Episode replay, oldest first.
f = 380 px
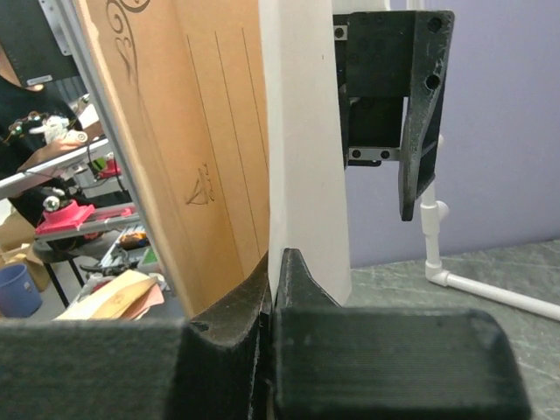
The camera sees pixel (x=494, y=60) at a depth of 703 mm.
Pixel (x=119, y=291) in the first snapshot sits 880 mm from the camera.
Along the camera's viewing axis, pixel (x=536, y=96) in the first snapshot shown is 729 mm out.
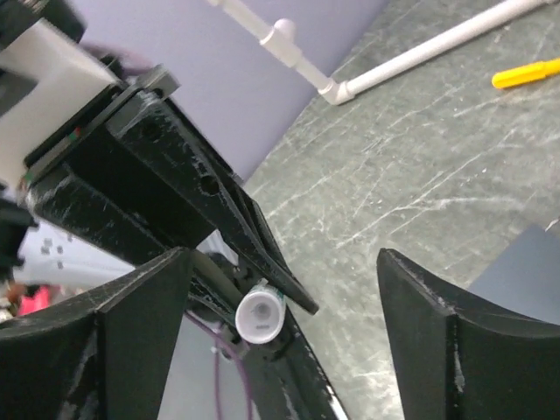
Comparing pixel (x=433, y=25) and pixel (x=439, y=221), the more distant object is pixel (x=433, y=25).
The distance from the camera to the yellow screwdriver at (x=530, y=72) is 433 mm.
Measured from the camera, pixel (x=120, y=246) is 162 mm away.
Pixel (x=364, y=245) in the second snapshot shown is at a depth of 528 mm.
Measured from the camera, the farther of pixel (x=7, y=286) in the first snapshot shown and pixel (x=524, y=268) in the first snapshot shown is pixel (x=7, y=286) in the first snapshot shown.
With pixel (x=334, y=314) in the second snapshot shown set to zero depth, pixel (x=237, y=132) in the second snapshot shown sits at 247 mm.
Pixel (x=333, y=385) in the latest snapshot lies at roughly 476 mm from the camera.
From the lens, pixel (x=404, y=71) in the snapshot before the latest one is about 235 mm away.
